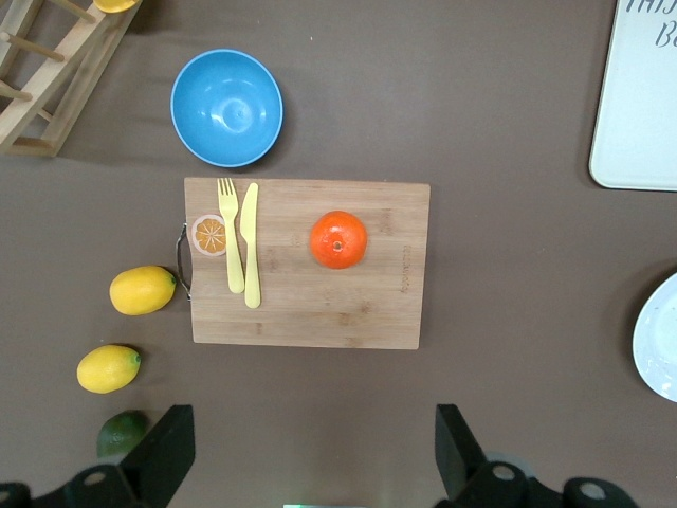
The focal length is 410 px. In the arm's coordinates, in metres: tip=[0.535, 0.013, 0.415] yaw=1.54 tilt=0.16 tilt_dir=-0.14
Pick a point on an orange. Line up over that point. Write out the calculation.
Orange: pixel (340, 235)
Going straight down, the gripper lands at: (338, 238)
Error right in the image ≈ 0.002 m
Error up in the image ≈ 0.003 m
Image right, in the arm's axes = (cos(yaw), sin(yaw)) = (cos(1.54), sin(1.54)) = (0.031, 1.000)
Image up, in the arm's axes = (-sin(yaw), cos(yaw)) = (-1.000, 0.031)
Move = error right * image right + error up * image up = 0.002 * (0.031, 1.000) + 0.003 * (-1.000, 0.031) = (-0.003, 0.002) m
New position = tip + move = (0.535, 0.013) + (-0.003, 0.002) = (0.532, 0.015) m
Length of the move = sqrt((-0.003)^2 + 0.002^2) = 0.004 m
Lined up already (within 0.02 m)? 0.004 < 0.02, so yes
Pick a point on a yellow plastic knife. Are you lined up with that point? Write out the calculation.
Yellow plastic knife: pixel (248, 219)
Going straight down, the gripper lands at: (338, 238)
Error right in the image ≈ -0.124 m
Error up in the image ≈ 0.016 m
Image right, in the arm's axes = (cos(yaw), sin(yaw)) = (cos(1.54), sin(1.54)) = (0.031, 1.000)
Image up, in the arm's axes = (-sin(yaw), cos(yaw)) = (-1.000, 0.031)
Move = error right * image right + error up * image up = -0.124 * (0.031, 1.000) + 0.016 * (-1.000, 0.031) = (-0.020, -0.124) m
New position = tip + move = (0.535, 0.013) + (-0.020, -0.124) = (0.515, -0.111) m
Length of the move = sqrt((-0.020)^2 + (-0.124)^2) = 0.126 m
Lined up (within 0.02 m)? 0.126 >= 0.02, so no
